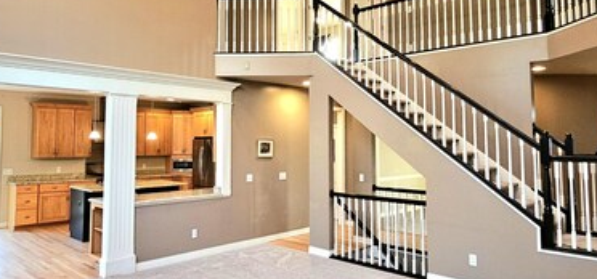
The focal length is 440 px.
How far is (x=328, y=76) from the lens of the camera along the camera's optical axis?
6279mm

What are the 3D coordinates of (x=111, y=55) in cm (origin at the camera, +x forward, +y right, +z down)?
(525, -233, -105)

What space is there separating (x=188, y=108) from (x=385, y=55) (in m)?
5.21

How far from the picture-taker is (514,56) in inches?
231

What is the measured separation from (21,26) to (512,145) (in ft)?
19.7

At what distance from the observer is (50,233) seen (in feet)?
25.3

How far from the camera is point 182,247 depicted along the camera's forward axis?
6.09m

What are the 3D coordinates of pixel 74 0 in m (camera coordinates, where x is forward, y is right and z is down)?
(4.87, -2.63, -1.63)

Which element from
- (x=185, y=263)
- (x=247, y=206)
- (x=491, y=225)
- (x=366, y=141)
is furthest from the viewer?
(x=366, y=141)

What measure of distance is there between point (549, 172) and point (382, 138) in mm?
1800

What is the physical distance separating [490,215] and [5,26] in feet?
18.0

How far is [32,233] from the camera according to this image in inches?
302

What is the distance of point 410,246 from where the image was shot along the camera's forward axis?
673cm

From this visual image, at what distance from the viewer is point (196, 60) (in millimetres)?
6231

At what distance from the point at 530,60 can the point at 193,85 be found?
173 inches

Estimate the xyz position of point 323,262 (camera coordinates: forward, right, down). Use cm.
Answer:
(605, 31, 162)

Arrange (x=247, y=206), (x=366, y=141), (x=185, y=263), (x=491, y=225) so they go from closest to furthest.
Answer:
(x=491, y=225)
(x=185, y=263)
(x=247, y=206)
(x=366, y=141)

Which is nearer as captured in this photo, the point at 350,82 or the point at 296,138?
the point at 350,82

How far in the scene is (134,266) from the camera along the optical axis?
547 cm

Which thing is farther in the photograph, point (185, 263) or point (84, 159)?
point (84, 159)

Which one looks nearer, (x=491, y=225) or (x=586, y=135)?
(x=491, y=225)

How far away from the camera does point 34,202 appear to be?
26.6ft

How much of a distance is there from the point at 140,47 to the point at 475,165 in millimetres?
4387
